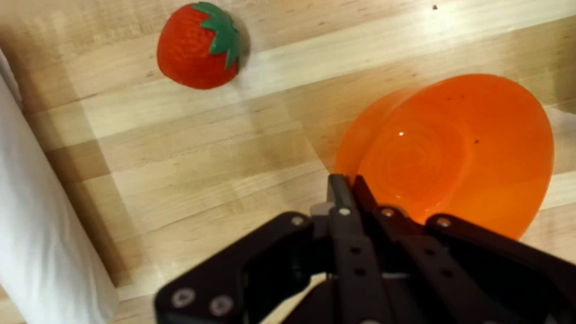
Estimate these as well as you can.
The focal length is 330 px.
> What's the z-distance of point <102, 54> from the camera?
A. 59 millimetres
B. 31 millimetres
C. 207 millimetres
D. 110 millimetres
C
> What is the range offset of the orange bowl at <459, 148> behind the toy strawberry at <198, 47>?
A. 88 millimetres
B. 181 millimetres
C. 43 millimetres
C
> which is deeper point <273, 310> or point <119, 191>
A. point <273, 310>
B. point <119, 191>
B
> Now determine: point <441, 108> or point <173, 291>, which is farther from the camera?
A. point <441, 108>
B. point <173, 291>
A
